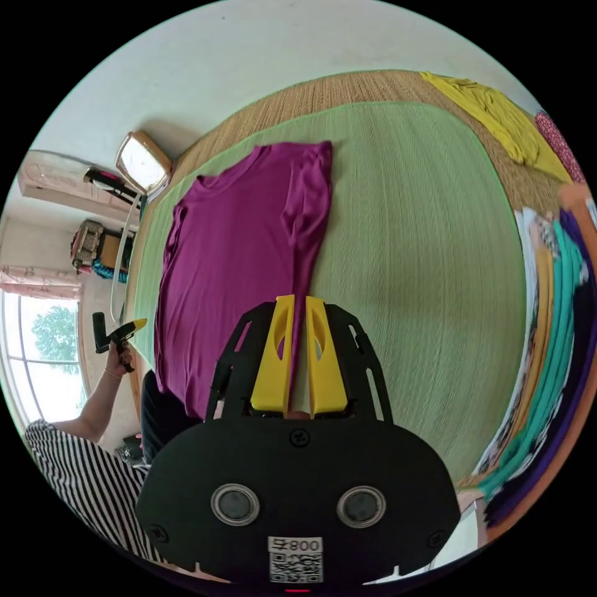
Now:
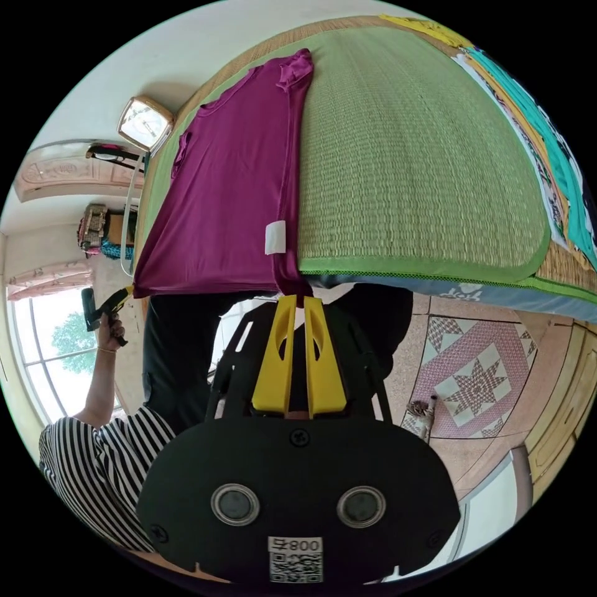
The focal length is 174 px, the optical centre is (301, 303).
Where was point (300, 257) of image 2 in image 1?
hidden
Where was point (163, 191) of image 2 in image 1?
[156, 271]
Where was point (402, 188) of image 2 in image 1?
hidden
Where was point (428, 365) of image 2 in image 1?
hidden
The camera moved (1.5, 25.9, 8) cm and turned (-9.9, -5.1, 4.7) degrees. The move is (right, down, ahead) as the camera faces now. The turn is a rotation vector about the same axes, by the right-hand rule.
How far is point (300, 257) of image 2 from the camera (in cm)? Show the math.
Same point in image 1: hidden, so can't triangulate
Depth by eye ≈ 19.5 cm
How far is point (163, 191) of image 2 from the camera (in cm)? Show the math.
Same point in image 1: (156, 271)
Lens distortion: too large to triangulate
Depth by eye ≈ 46.1 cm
